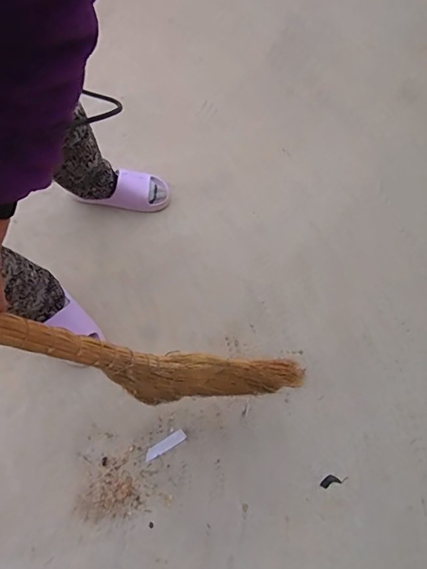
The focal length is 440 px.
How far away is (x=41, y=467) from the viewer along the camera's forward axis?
95.9 centimetres

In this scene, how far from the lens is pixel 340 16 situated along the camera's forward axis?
145.5cm

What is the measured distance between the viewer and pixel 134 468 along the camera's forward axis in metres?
0.952

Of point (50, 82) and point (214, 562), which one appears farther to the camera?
point (214, 562)

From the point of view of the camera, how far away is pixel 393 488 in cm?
93.6

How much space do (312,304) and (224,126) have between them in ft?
1.955

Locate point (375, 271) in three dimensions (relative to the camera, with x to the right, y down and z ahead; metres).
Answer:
(0.422, -0.033, 1.137)

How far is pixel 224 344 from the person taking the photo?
105.1cm

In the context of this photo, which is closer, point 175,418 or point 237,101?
point 175,418

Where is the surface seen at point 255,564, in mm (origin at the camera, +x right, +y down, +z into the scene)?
(86, 575, 894)

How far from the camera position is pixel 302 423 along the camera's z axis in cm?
98.9

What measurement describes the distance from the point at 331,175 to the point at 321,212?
0.129 metres

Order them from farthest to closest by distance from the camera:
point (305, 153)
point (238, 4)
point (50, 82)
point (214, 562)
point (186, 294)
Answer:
point (238, 4)
point (305, 153)
point (186, 294)
point (214, 562)
point (50, 82)

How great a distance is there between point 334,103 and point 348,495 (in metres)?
1.081

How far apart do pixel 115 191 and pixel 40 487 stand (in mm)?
721

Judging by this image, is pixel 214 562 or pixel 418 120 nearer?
pixel 214 562

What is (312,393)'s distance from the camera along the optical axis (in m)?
1.006

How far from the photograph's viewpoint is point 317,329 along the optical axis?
1.061 m

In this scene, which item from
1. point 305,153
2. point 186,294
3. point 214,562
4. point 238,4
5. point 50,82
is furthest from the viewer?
point 238,4

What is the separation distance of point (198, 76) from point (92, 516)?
1269 mm

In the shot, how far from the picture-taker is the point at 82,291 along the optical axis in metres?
1.082

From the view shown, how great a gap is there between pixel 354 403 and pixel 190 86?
1041mm

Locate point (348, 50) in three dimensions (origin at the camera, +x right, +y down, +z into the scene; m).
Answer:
(0.427, -0.743, 1.386)
